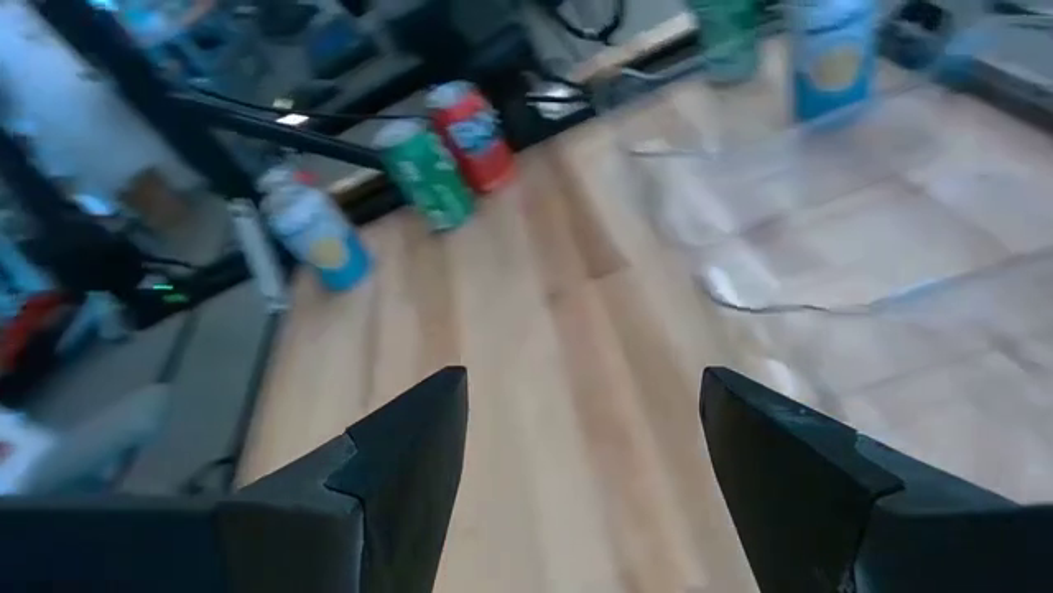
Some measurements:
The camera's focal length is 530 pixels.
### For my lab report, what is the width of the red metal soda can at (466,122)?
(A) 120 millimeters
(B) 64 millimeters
(B) 64 millimeters

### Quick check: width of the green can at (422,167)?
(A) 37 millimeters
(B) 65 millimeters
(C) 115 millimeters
(B) 65 millimeters

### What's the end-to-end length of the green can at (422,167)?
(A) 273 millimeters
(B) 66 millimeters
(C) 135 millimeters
(C) 135 millimeters

